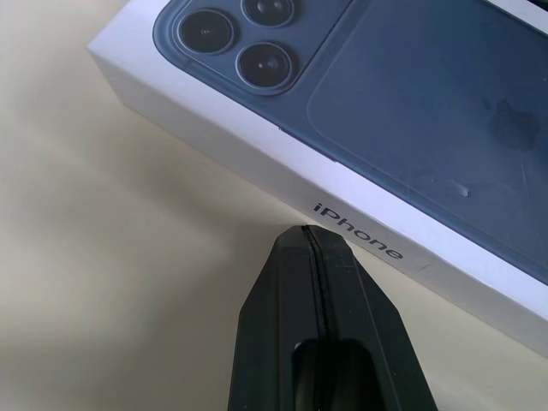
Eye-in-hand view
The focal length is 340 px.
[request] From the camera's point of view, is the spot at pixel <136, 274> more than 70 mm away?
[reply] yes
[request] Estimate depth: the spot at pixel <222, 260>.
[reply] It's 96 mm away.
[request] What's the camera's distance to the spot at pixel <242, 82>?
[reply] The spot at pixel <242, 82> sits about 84 mm away.
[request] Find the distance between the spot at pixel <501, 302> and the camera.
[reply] Roughly 84 mm from the viewpoint.
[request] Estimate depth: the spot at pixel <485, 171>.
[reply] 88 mm or so.
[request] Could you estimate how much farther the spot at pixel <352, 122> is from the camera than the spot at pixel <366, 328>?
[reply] 26 mm, approximately.
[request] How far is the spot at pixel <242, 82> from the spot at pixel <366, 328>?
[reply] Around 63 mm.
